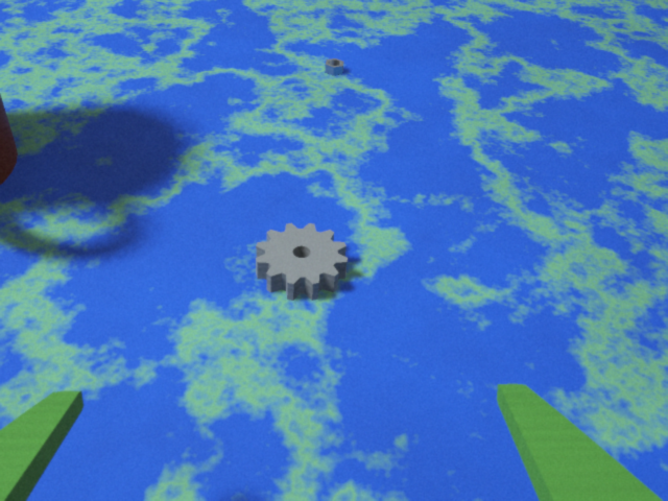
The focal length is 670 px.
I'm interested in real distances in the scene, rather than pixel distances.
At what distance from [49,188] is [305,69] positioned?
0.15m

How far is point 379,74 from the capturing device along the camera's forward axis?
36.5cm

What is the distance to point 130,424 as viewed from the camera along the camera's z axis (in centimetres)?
19.2

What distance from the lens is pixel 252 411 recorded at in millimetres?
198

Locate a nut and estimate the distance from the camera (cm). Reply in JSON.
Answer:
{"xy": [334, 67], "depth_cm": 35.7}

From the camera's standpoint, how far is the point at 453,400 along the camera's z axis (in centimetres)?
20.5

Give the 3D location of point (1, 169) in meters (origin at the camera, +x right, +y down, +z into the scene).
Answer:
(-0.134, -0.033, 0.270)

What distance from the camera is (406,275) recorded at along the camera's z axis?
9.69 inches

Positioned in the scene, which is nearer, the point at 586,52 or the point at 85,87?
the point at 85,87

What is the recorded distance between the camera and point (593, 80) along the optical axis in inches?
14.78

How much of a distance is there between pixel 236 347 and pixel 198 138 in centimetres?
12.7

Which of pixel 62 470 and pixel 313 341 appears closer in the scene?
pixel 62 470

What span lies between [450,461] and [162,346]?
0.315ft

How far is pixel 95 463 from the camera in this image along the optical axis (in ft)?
0.60

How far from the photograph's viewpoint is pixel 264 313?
227 mm

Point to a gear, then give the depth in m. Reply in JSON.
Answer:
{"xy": [301, 261], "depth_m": 0.236}

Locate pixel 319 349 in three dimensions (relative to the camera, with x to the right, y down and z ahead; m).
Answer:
(-0.005, 0.032, 0.217)

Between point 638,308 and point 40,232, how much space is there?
22.2cm

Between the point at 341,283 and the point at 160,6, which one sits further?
the point at 160,6
